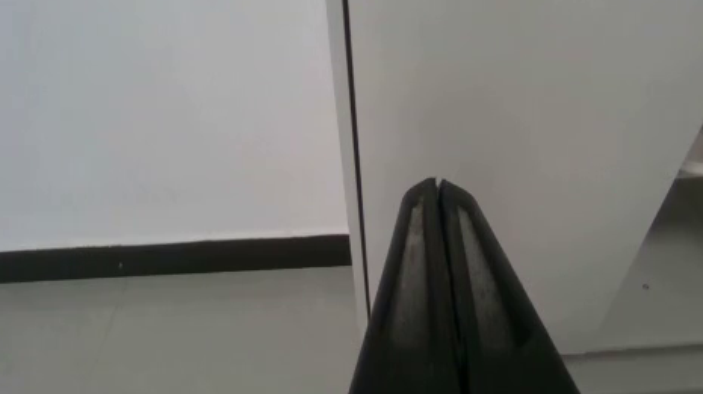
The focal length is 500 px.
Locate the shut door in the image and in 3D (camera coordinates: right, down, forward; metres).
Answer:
(551, 120), at (0.125, -0.049, 0.300)

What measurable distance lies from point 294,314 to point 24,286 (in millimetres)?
409

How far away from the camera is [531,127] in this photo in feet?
0.995

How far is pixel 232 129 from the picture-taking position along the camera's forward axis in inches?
23.92

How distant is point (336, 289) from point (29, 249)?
1.444ft

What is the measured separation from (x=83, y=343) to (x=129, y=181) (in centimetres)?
24.1

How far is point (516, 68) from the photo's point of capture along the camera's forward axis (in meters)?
0.277

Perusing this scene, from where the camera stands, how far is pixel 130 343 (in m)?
0.695

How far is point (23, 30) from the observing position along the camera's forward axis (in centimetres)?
54.2

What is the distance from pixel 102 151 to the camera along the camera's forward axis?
0.633 metres

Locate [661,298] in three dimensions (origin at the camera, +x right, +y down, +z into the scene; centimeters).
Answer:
(37.5, 12.2, 55.4)

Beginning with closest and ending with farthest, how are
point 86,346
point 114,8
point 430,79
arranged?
point 430,79, point 114,8, point 86,346

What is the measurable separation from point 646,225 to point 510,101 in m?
0.171

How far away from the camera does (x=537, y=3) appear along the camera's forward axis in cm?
25.3

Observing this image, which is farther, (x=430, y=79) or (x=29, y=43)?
(x=29, y=43)

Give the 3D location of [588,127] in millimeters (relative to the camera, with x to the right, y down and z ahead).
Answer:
(152, -45, 303)

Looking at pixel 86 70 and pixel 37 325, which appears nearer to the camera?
pixel 86 70

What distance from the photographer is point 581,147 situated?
0.313m
